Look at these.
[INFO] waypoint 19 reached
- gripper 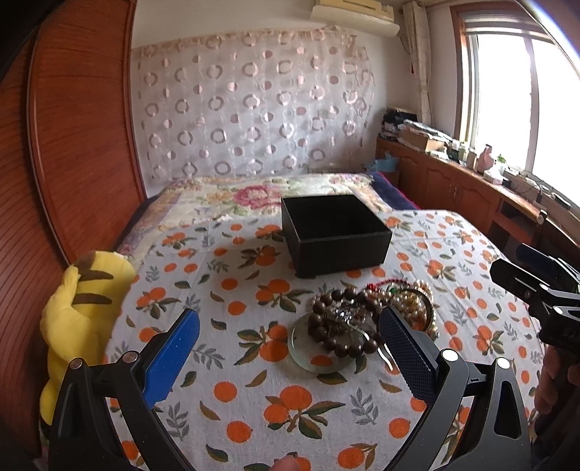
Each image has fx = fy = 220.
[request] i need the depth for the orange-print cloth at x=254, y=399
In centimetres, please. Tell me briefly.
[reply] Around 16 cm.
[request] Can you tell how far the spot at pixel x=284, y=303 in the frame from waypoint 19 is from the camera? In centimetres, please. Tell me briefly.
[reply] About 25 cm.
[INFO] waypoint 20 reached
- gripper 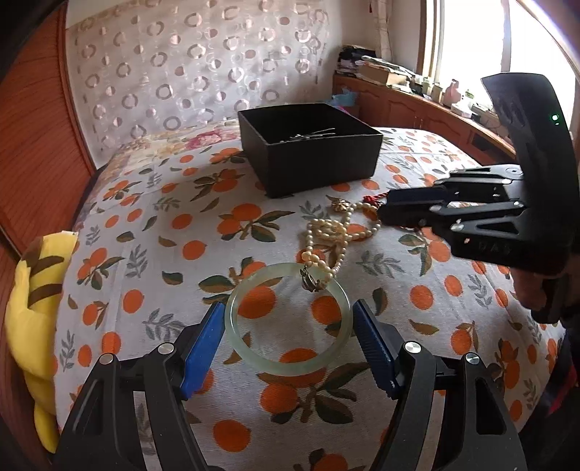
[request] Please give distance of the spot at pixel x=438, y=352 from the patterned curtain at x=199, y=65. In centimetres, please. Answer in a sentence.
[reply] That's roughly 214 cm.
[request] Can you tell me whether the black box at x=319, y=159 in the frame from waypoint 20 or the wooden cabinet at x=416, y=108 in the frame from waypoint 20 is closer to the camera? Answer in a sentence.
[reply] The closer one is the black box.
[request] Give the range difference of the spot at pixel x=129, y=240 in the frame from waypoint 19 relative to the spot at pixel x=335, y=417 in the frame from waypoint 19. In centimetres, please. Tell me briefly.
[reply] About 58 cm further away.
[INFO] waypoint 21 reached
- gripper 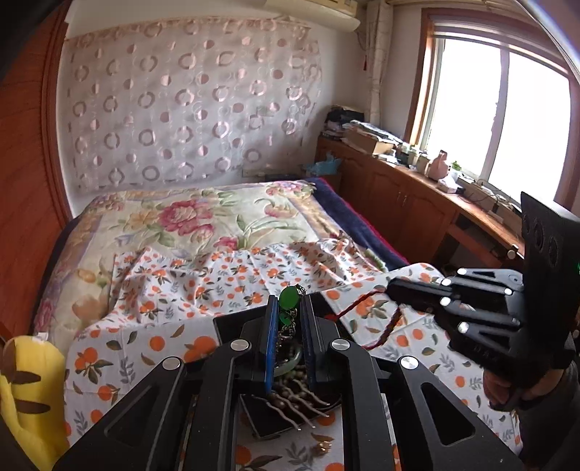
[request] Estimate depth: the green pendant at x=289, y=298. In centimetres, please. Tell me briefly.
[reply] Around 12 cm.
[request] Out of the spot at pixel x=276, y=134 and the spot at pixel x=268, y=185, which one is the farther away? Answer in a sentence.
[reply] The spot at pixel x=276, y=134 sits farther back.
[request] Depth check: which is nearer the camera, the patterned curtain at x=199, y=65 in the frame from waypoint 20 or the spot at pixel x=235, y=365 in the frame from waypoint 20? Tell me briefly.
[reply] the spot at pixel x=235, y=365 in the frame from waypoint 20
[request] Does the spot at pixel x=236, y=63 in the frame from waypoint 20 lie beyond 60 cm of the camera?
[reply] yes
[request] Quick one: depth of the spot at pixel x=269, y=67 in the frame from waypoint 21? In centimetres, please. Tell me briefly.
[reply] About 143 cm.
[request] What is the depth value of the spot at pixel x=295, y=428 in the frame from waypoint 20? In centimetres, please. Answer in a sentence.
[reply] I'd estimate 9 cm.
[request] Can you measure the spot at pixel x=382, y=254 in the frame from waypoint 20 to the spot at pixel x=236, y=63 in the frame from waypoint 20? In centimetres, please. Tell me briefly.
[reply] Looks like 207 cm.
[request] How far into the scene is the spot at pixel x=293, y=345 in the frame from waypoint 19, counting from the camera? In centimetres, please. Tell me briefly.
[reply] Looks like 21 cm.
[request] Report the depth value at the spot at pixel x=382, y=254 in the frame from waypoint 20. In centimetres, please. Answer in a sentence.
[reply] That's 17 cm.
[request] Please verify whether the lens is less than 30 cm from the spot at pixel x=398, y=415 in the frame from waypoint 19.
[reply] yes
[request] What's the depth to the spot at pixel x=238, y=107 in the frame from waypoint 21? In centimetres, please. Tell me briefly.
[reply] Maybe 157 cm.
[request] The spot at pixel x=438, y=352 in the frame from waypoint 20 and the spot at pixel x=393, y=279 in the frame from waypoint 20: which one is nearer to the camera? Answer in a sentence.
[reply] The spot at pixel x=438, y=352 in the frame from waypoint 20 sits closer.
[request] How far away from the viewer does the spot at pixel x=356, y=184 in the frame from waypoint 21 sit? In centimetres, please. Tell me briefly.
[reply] About 174 cm.
